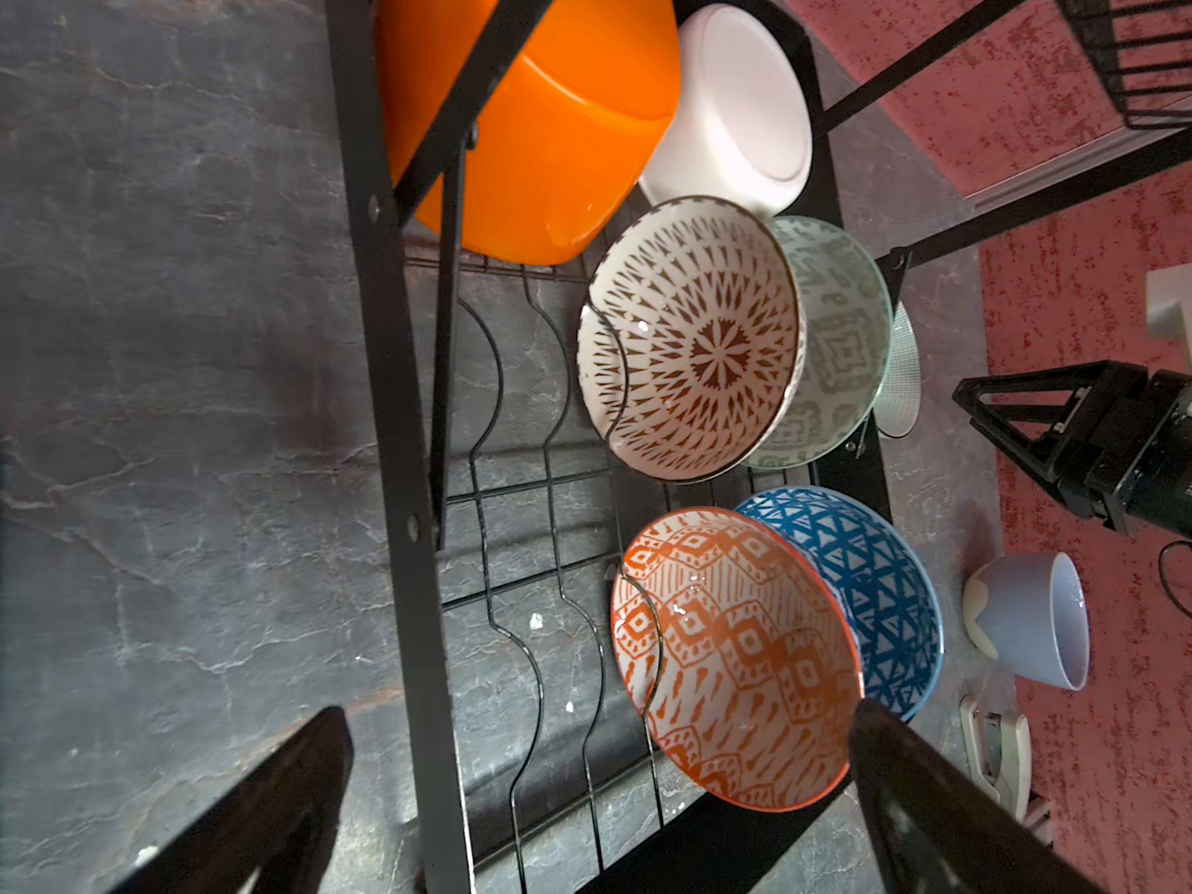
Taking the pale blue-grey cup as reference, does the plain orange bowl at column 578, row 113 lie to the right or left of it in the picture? left
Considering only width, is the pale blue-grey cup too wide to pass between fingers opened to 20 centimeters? no
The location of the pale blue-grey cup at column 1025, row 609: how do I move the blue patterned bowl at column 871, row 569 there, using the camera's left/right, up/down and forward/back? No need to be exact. 27 centimeters right, 9 centimeters down, 23 centimeters forward
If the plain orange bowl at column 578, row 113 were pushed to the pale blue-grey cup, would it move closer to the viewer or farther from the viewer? farther
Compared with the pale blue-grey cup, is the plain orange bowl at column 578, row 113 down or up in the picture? up
